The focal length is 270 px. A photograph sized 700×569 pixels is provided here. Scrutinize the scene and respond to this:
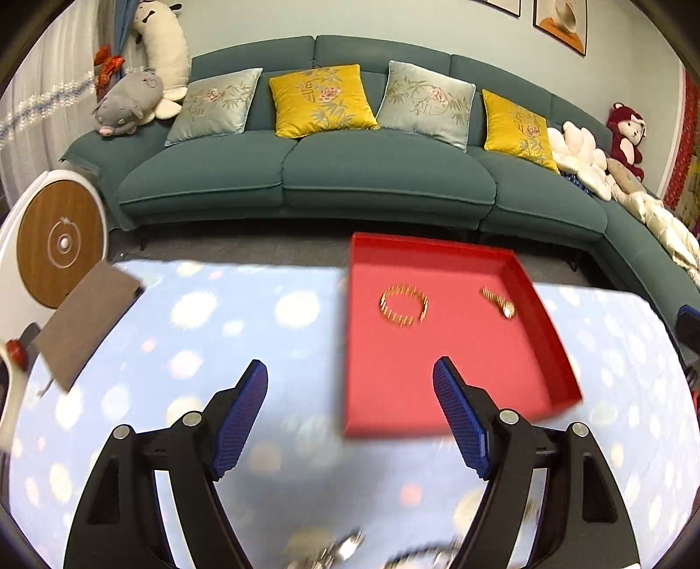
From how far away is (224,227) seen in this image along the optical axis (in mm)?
1107

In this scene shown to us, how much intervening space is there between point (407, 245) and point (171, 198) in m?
0.830

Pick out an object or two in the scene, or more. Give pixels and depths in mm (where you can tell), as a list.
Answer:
- gold bangle (404,304)
- red tray (547,333): 257 mm
- teal sofa (376,175): 747 mm
- brown card (83,320)
- gold watch (499,302): 326 mm

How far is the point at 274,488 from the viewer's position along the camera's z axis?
174 mm

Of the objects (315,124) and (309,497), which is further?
(315,124)

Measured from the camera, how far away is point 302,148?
803 mm

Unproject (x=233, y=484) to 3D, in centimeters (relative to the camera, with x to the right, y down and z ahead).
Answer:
(-9.9, 15.9, 17.0)

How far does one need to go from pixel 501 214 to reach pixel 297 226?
81.5 cm

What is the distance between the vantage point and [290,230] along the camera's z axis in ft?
3.619

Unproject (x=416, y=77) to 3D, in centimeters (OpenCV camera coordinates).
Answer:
(28.6, -95.4, 88.9)

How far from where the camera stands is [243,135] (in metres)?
0.875

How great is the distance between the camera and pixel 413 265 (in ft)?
1.200

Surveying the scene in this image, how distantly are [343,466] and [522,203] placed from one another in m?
0.952

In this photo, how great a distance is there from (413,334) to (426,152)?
0.778 m

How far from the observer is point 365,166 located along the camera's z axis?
750mm

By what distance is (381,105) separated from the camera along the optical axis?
0.987 m

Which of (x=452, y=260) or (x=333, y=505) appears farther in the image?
(x=452, y=260)

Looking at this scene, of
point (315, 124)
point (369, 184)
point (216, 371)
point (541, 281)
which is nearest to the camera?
point (216, 371)
